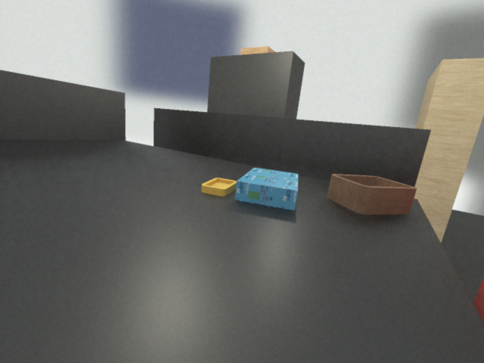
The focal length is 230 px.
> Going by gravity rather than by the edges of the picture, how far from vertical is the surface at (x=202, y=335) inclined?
90 degrees
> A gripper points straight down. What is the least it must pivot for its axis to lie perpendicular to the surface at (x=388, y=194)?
90 degrees
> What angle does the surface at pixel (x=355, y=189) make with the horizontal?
90 degrees
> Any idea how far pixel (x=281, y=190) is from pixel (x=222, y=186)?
5 inches
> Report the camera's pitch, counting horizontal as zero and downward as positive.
13 degrees
